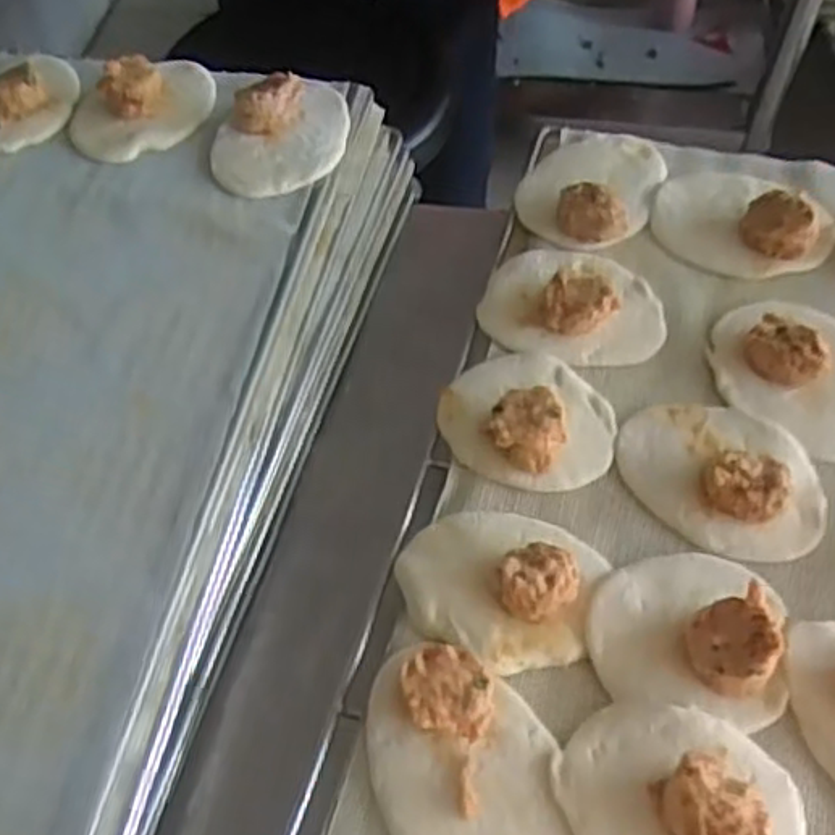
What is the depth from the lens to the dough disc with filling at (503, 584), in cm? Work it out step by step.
Edges: (395, 568), (611, 568)
True size across the line of sight ≈ 10.5 cm
Apparent size = 611 - 395 = 216 px
Focal length ≈ 950 px
Depth = focal length * true size / apparent size = 950 * 10.5 / 216 = 46.2 cm
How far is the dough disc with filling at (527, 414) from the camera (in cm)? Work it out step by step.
Edges: (436, 422), (616, 422)
True size across the line of sight ≈ 9.8 cm
Apparent size = 616 - 436 = 180 px
Depth = focal length * true size / apparent size = 950 * 9.8 / 180 = 51.7 cm
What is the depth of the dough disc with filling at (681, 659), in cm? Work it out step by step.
Edges: (584, 638), (784, 638)
True size across the line of sight ≈ 9.3 cm
Apparent size = 784 - 584 = 200 px
Depth = focal length * true size / apparent size = 950 * 9.3 / 200 = 44.2 cm
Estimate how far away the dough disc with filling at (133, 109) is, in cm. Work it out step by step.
Edges: (76, 109), (213, 109)
True size across the line of sight ≈ 9.3 cm
Apparent size = 213 - 76 = 137 px
Depth = focal length * true size / apparent size = 950 * 9.3 / 137 = 64.5 cm
